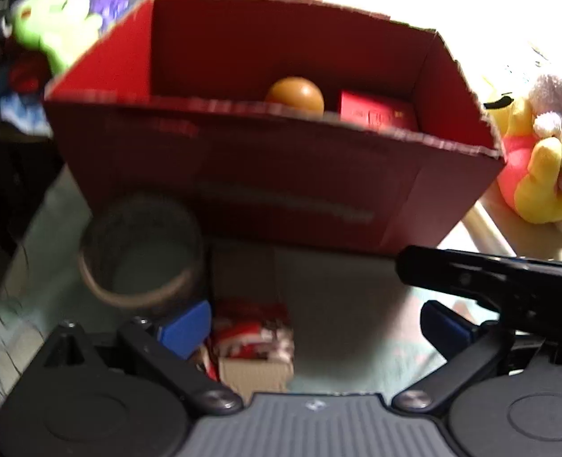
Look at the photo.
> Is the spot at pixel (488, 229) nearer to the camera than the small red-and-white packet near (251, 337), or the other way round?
It's the small red-and-white packet near (251, 337).
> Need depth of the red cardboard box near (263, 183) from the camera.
Looks like 19.2cm.
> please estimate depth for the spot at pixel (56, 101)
Somewhere near 15.1cm.
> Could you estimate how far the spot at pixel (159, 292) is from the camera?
It's 17.2cm away.
